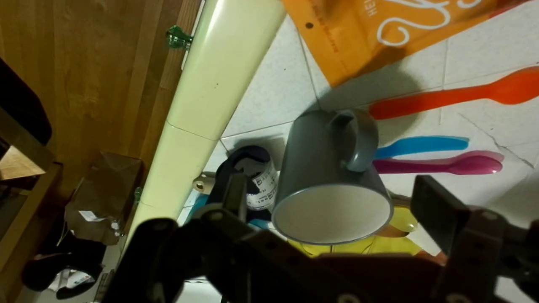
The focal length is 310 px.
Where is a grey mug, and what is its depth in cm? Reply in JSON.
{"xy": [309, 164], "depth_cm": 24.0}
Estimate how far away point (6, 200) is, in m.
1.600
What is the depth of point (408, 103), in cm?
28.5
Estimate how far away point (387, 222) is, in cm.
25.3
